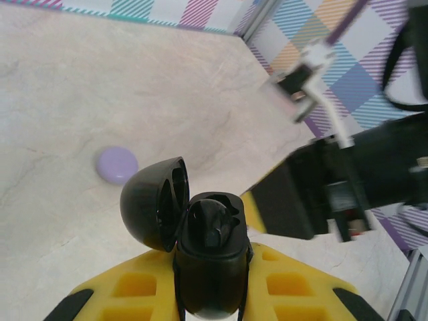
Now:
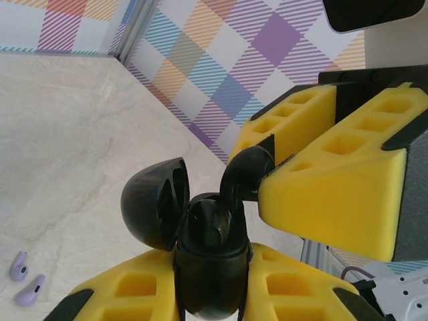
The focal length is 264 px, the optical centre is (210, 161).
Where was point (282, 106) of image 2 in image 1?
moved
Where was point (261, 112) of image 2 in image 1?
moved
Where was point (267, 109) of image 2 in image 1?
moved
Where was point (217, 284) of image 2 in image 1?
on the gripper
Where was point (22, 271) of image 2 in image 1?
hidden
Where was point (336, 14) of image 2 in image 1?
moved
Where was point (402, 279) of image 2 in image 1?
out of view
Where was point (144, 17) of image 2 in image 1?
out of view
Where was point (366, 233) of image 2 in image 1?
out of view
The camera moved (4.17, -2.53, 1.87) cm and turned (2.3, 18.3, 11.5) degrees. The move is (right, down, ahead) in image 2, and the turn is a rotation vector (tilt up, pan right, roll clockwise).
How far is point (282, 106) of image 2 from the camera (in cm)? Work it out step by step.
Same point in image 1: it moved, so can't triangulate
Depth ≈ 11.8 cm
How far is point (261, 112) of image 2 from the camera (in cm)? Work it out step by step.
Same point in image 1: it moved, so can't triangulate
Depth ≈ 12.4 cm
